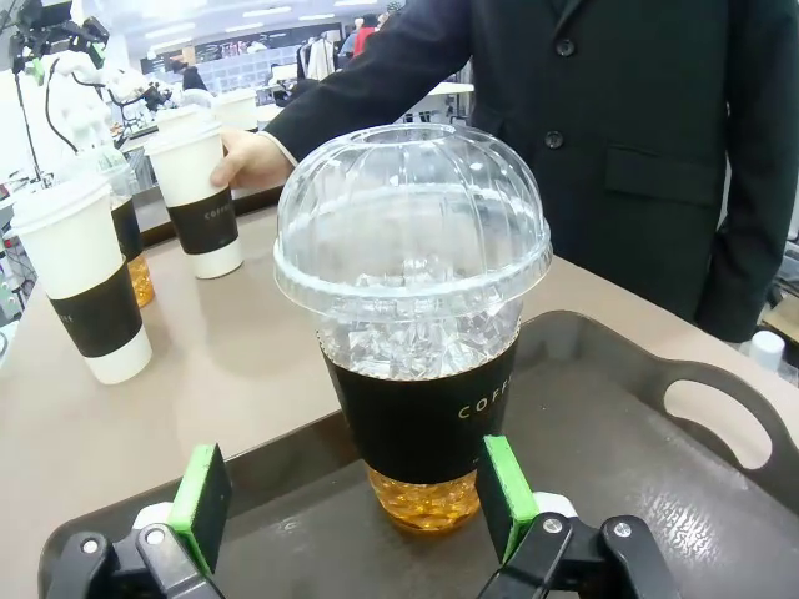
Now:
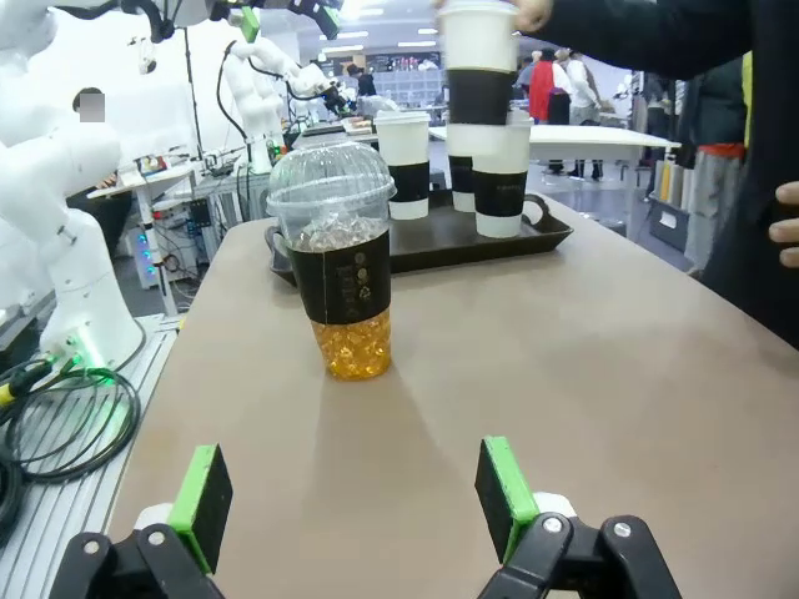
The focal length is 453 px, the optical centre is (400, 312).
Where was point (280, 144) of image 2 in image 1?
[112, 151]
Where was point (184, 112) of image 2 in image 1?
[18, 137]
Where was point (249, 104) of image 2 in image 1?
[77, 117]
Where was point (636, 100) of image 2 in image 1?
hidden
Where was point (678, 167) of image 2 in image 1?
hidden
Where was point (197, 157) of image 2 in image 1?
[36, 178]
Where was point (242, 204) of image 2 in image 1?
hidden
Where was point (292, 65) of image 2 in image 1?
[114, 73]
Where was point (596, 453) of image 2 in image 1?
[277, 320]
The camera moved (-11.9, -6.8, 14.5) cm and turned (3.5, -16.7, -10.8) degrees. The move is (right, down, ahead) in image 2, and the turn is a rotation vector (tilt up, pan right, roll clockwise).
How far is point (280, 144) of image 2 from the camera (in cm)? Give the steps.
In image 1: (112, 151)
Lens distortion: too large to triangulate
Estimated depth ≈ 265.3 cm
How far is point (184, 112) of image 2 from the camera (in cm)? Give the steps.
In image 1: (18, 137)
Lens distortion: too large to triangulate
Estimated depth ≈ 206.5 cm
